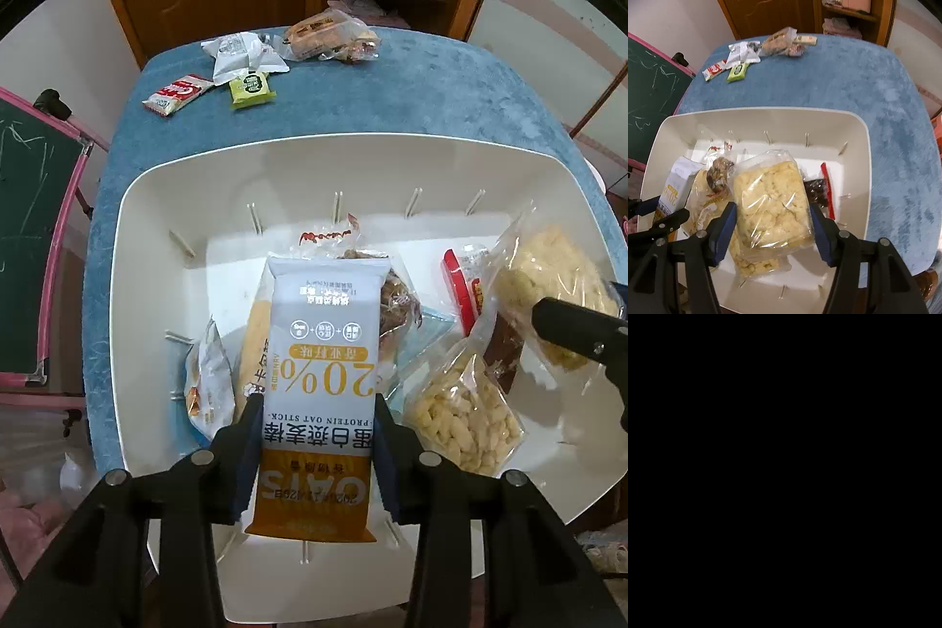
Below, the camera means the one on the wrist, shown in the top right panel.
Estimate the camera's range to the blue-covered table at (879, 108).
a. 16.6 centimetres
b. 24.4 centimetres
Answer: b
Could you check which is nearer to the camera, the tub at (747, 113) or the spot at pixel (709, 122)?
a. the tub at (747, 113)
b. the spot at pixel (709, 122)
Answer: a
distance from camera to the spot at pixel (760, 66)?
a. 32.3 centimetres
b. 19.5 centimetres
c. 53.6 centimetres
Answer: a
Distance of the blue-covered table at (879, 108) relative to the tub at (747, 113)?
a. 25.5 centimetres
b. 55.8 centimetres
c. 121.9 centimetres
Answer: a
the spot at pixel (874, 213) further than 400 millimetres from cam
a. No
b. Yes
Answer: a
